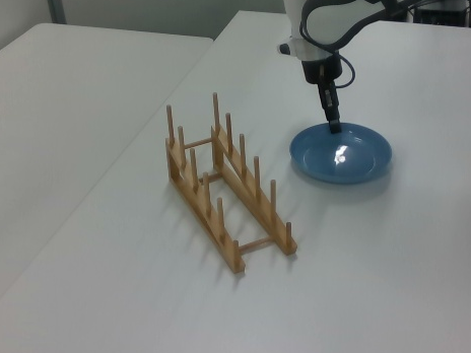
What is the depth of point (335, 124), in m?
1.291
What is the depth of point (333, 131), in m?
1.302
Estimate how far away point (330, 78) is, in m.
1.218
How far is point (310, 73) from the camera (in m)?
1.226
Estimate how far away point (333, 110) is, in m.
1.232
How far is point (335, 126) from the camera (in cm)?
129.4
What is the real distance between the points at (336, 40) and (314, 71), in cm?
17.0
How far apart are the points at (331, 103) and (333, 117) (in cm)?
4.9
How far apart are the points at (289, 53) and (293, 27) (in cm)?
6.9
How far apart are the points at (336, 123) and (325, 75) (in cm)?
12.1
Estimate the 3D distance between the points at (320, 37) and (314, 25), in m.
0.022
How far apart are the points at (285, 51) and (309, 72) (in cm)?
6.9
